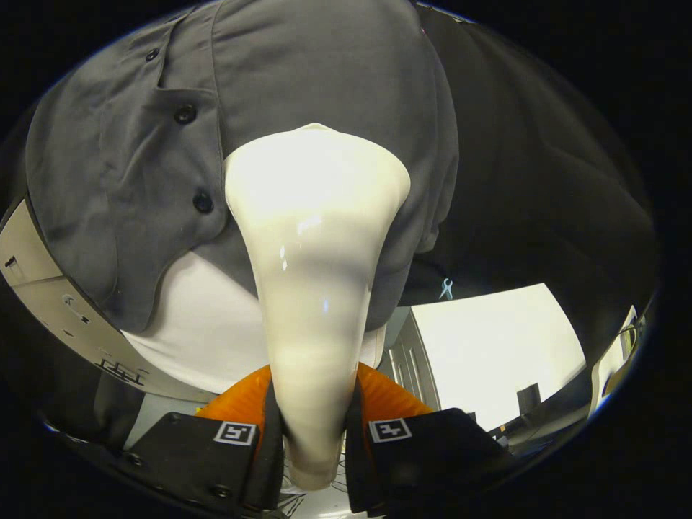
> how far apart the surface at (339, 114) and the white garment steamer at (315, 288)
5.6 inches.
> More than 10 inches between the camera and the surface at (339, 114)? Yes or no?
No.
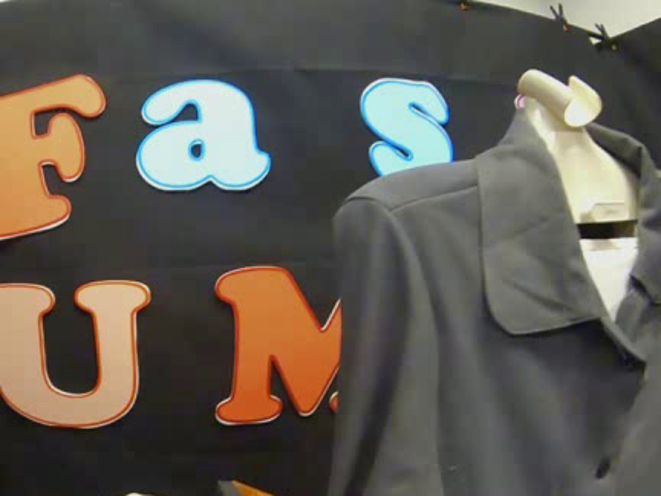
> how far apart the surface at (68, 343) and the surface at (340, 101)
30.1 inches.
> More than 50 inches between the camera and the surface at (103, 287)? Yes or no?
No.
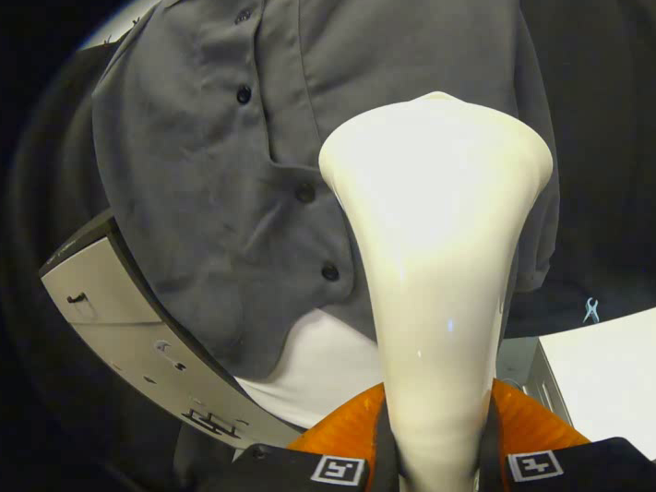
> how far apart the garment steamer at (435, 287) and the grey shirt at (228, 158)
9.0 inches.
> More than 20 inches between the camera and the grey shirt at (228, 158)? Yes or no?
No.
